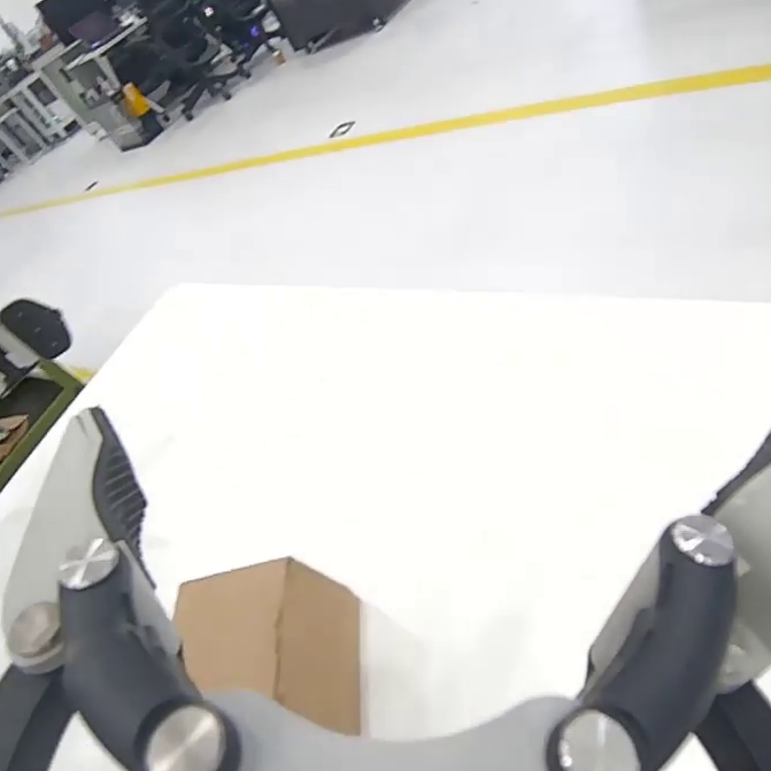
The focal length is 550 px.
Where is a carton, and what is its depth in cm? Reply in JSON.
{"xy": [272, 634], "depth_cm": 28.6}
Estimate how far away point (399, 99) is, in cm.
245.6
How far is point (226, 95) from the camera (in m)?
3.73
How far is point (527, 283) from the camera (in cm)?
137.5
